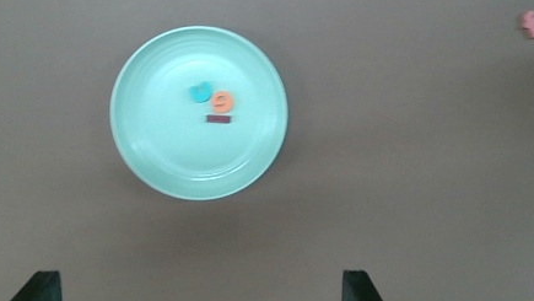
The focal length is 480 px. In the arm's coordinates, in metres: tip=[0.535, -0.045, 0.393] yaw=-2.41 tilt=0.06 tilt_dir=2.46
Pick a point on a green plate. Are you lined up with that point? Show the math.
Green plate: pixel (189, 157)
Spot straight below the gripper: (221, 106)
Error right in the image: about -0.039 m
Error up in the image: about -0.059 m
Image right, in the arm's axes = (cos(yaw), sin(yaw)) = (cos(-2.41), sin(-2.41)) = (-0.744, -0.668)
Image up, in the arm's axes = (-sin(yaw), cos(yaw)) = (0.668, -0.744)
Move = error right * image right + error up * image up = -0.039 * (-0.744, -0.668) + (-0.059) * (0.668, -0.744) = (-0.010, 0.070) m
Goal = tip + move = (0.535, -0.045) + (-0.010, 0.070) = (0.525, 0.025) m
Length of the move = sqrt((-0.010)^2 + 0.070^2) = 0.071 m
Lined up (within 0.02 m)? 0.071 >= 0.02, so no
